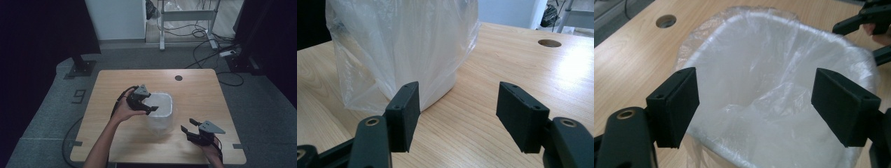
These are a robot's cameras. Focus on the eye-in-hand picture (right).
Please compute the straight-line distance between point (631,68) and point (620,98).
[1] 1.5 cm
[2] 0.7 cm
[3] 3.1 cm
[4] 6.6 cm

[4]

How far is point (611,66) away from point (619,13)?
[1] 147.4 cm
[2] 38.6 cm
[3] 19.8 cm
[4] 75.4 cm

[1]

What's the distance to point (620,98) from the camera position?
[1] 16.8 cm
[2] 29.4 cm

[2]

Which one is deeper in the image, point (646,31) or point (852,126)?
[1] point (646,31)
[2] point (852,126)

[1]

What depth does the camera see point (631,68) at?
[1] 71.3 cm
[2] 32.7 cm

[2]

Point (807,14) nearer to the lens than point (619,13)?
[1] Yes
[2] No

[1]

